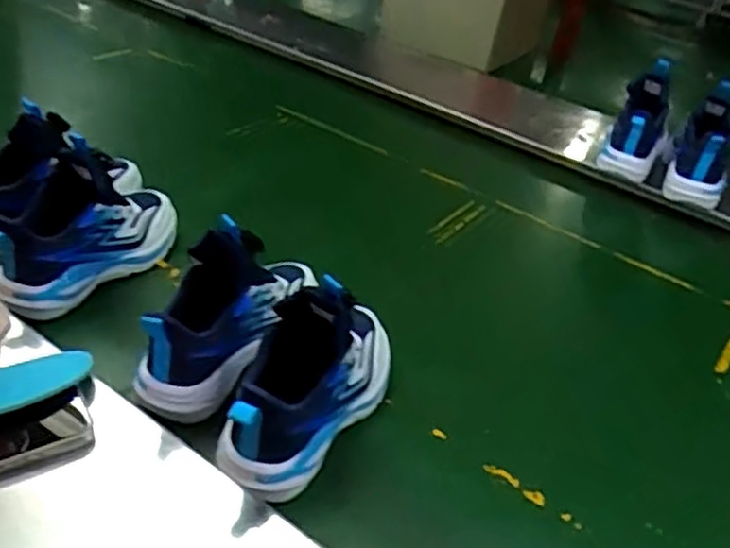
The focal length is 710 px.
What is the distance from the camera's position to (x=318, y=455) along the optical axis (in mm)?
568

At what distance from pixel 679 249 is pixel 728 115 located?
0.197m

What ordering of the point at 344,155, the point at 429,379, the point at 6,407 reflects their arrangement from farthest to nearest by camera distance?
1. the point at 344,155
2. the point at 429,379
3. the point at 6,407

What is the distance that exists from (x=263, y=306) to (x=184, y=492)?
0.563 feet

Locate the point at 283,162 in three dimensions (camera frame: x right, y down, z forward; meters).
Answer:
(-0.108, -0.147, 0.940)

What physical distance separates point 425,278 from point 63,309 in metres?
0.630

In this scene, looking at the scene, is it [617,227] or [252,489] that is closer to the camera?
[252,489]

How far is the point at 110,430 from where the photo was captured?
591 millimetres

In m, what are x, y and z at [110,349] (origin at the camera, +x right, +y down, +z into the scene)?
(-0.244, 0.072, 0.682)

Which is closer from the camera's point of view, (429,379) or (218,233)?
(218,233)

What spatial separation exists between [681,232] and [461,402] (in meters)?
0.548

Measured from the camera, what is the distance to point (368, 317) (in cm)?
67.9

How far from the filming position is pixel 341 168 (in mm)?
983

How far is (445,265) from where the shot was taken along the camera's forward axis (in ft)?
3.866

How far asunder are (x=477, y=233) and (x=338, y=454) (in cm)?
64.9

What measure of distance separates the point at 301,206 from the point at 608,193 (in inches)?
18.07

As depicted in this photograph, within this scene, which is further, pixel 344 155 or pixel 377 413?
pixel 344 155

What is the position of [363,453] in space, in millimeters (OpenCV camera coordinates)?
(-1, 153, 608)

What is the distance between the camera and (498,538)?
57.2 cm

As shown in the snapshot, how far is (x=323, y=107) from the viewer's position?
4.112 ft

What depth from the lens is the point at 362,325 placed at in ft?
2.190

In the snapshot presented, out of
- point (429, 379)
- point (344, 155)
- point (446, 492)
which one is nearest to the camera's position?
point (446, 492)

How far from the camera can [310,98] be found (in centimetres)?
122.7
